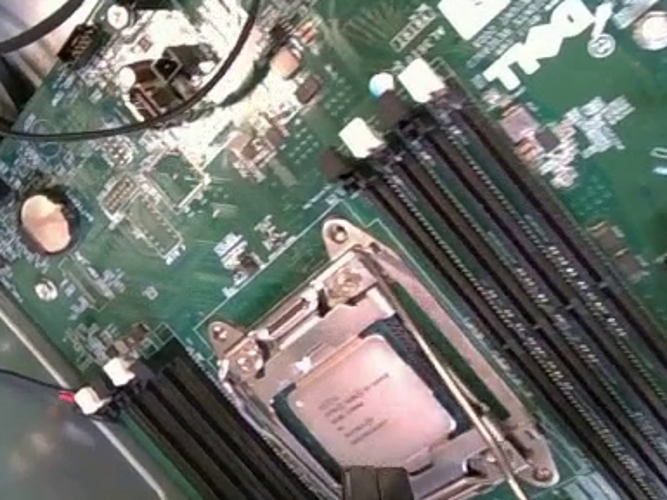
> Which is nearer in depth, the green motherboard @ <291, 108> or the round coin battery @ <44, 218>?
the green motherboard
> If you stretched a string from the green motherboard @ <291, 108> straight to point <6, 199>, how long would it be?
0.111 m
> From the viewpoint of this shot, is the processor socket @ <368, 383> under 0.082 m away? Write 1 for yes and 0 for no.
0
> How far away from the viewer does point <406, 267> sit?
0.196 m
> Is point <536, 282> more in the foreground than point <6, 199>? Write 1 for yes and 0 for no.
1
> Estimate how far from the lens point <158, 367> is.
0.220 m
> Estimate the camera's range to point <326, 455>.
0.220 m
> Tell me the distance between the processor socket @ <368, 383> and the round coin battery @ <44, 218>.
0.122 m
